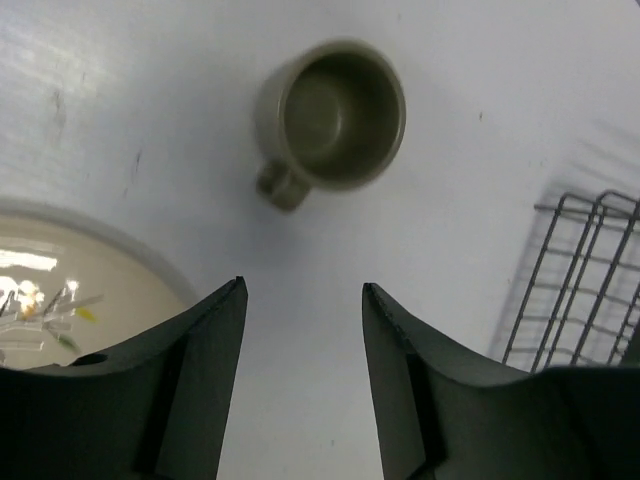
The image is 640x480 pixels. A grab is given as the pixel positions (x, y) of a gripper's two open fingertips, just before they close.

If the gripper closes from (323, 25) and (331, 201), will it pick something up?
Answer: Yes

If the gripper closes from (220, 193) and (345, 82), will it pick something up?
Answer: No

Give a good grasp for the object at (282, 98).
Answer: [[311, 207], [324, 31]]

